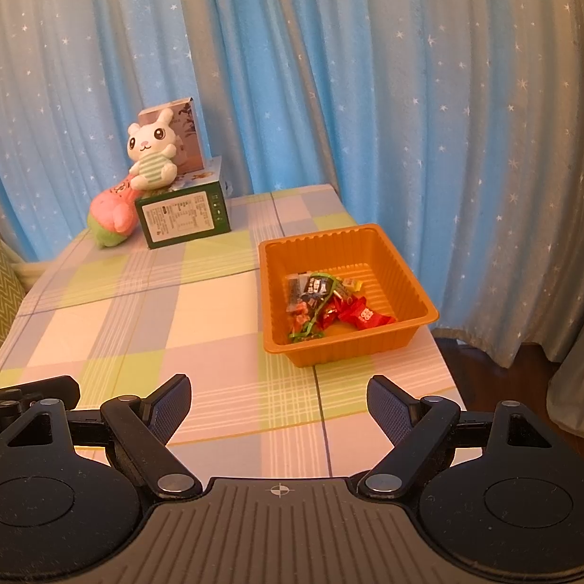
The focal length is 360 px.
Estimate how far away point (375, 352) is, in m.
0.448
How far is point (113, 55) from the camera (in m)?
0.855
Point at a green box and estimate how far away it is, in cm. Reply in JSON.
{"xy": [186, 210], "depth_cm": 75.7}
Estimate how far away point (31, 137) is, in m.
1.054
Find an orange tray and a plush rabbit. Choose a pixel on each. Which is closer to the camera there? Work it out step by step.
Orange tray: pixel (360, 253), depth ≈ 61.2 cm
Plush rabbit: pixel (152, 148), depth ≈ 70.9 cm
Depths: 61.2 < 70.9
Closer to the camera: orange tray
